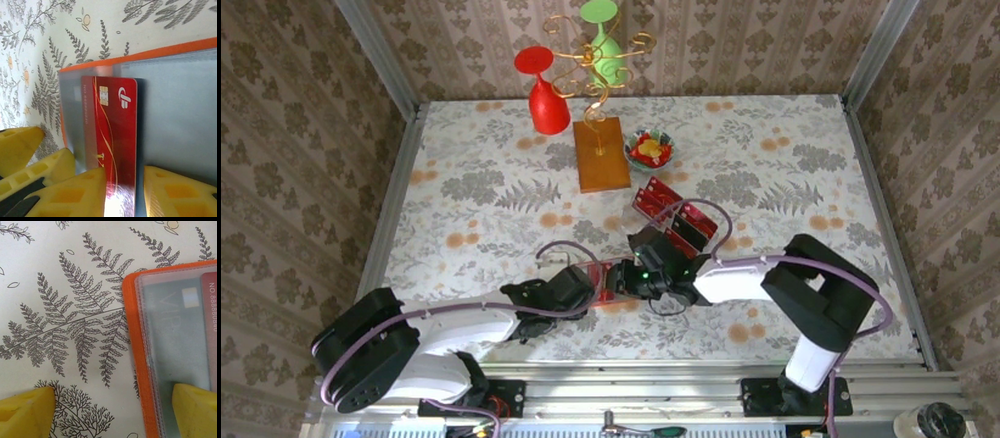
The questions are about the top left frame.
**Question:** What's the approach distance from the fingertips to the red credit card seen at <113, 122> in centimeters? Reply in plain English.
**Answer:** Projected onto the approach axis, the distance from the fingertips to the red credit card seen at <113, 122> comes to 2.0 cm.

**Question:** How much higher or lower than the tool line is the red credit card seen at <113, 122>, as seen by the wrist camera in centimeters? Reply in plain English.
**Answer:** In the wrist camera image, the vertical offset of the red credit card seen at <113, 122> from the gripper's pointing line is 2.1 cm up.

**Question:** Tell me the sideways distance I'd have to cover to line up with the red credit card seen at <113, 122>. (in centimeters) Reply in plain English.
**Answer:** For the fingers to line up with the red credit card seen at <113, 122>, the hand should shift 0.7 cm left.

